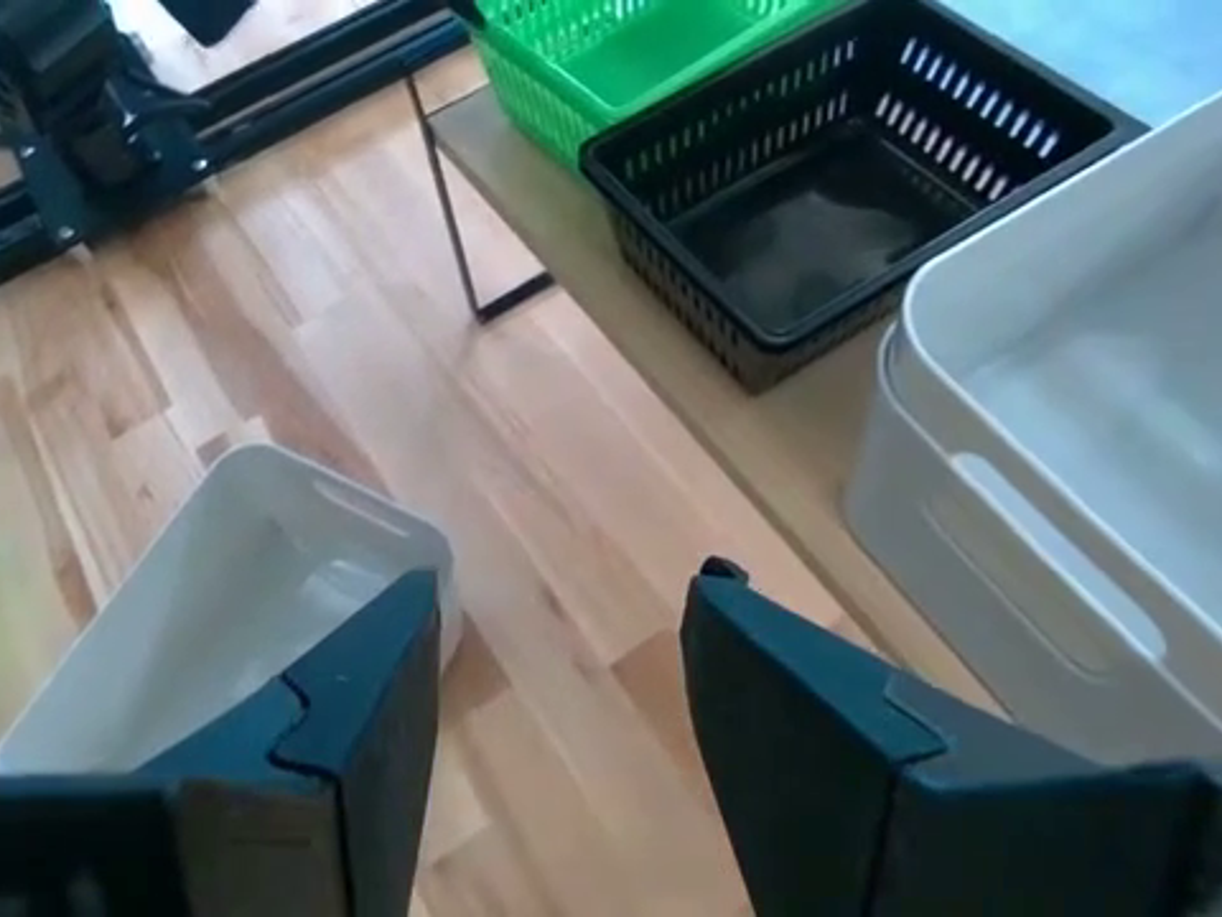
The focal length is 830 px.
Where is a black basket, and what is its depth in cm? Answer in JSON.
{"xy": [856, 149], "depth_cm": 36.7}
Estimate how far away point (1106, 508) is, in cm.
26.1
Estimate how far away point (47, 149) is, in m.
0.60
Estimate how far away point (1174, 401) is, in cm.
27.0
